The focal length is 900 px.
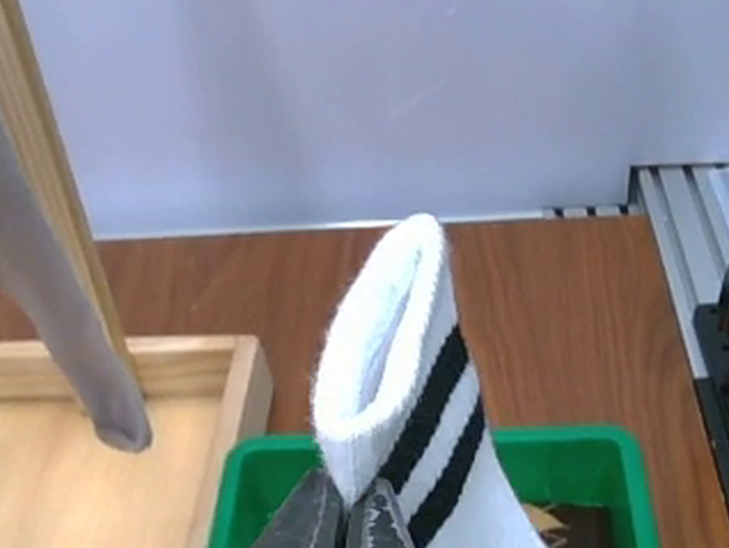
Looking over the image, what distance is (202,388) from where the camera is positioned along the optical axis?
0.66m

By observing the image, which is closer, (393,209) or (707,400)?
(707,400)

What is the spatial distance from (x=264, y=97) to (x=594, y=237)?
1.036 feet

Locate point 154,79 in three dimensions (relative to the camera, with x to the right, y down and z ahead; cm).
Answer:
(-18.4, -17.0, 81.0)

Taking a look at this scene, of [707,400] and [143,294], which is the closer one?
[707,400]

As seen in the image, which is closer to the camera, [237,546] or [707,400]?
[237,546]

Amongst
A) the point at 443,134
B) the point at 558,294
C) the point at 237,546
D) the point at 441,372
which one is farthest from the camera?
the point at 443,134

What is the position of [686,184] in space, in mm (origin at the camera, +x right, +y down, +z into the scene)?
(293, -81, 811)

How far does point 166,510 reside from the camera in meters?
0.59

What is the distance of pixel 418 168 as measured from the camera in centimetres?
84.6

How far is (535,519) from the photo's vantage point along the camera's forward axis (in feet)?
1.76

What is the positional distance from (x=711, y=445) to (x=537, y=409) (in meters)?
0.12

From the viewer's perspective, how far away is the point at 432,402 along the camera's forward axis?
0.506 feet

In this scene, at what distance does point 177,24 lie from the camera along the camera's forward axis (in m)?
0.78

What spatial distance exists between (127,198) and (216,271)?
159 mm

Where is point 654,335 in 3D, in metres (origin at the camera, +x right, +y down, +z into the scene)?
(0.220, 0.047, 0.670)

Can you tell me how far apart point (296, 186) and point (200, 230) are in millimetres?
114

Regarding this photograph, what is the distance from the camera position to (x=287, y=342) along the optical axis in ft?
2.34

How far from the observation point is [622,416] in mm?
611

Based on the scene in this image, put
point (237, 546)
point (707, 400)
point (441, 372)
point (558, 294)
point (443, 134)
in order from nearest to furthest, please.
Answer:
point (441, 372) → point (237, 546) → point (707, 400) → point (558, 294) → point (443, 134)

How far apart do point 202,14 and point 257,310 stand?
0.823 feet

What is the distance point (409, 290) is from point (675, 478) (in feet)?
1.55

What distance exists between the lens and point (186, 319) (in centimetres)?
74.8
